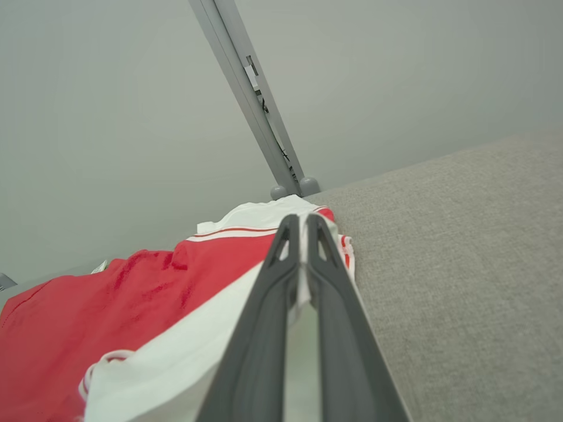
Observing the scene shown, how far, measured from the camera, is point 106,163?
25.51 inches

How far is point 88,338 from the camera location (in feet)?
0.86

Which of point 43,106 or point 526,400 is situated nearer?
point 526,400

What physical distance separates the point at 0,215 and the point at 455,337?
105.2 centimetres

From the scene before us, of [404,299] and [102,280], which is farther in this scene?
[102,280]

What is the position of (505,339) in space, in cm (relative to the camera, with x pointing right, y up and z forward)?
(11.4, -6.5, 13.3)

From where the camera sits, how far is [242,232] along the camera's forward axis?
11.74 inches

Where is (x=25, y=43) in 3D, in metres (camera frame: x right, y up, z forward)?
(-0.456, 0.298, 0.518)

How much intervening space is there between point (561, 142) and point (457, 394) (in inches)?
10.21

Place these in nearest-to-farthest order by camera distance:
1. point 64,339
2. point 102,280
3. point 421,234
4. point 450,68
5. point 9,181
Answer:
point 421,234 → point 64,339 → point 102,280 → point 450,68 → point 9,181

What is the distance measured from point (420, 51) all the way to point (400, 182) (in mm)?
306

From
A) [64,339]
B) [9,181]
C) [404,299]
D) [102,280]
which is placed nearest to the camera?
[404,299]

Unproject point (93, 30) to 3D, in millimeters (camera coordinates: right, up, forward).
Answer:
(-317, 306, 492)

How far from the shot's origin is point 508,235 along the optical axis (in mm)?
178

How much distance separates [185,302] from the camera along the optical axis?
0.25 m

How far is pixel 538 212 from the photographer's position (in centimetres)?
18.4

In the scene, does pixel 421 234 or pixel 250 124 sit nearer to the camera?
pixel 421 234

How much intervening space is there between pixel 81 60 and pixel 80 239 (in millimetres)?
480

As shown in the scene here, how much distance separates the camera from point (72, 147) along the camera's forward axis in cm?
63.6

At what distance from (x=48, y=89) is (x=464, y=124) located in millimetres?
792

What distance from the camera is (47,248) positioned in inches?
33.24

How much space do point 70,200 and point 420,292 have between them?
32.13 inches

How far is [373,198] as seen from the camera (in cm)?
27.6
